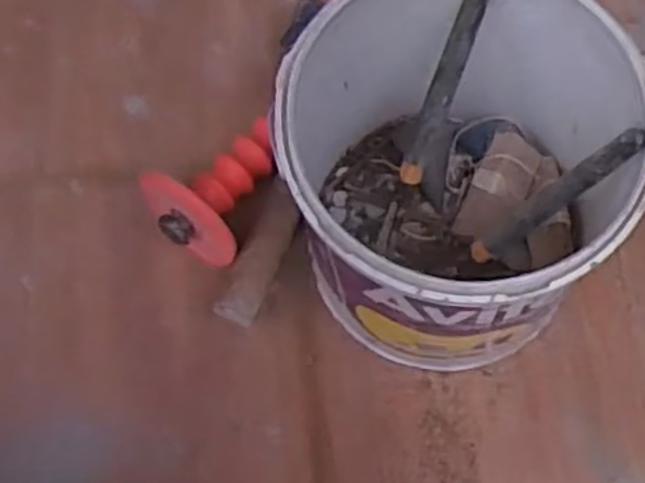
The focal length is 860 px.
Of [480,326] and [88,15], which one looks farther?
[88,15]

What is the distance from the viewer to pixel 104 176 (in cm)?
58.9

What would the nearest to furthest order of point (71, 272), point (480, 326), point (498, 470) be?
point (480, 326) → point (498, 470) → point (71, 272)

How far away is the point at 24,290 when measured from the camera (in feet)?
1.972

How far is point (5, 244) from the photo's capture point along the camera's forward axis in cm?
59.8

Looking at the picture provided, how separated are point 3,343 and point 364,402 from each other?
0.811 feet

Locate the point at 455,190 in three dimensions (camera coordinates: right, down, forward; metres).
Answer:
(0.088, -0.034, 0.566)

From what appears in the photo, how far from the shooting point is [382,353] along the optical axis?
1.809 feet

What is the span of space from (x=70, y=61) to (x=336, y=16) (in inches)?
10.42

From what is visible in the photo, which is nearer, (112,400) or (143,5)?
(112,400)

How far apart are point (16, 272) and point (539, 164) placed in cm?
35.7

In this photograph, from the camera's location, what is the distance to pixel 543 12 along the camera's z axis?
44.2 centimetres

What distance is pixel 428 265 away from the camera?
56.9 cm

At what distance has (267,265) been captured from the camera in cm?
55.6

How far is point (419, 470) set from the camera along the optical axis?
536mm

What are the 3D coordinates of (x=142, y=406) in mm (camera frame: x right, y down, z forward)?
(-110, 101, 546)

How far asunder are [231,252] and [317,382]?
0.101 metres

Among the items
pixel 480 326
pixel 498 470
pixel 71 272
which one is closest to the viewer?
pixel 480 326

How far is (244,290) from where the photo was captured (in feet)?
1.810

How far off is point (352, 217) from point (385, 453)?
0.153 meters

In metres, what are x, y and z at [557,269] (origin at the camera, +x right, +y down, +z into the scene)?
(0.106, 0.013, 0.384)

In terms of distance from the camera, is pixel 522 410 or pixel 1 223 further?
pixel 1 223
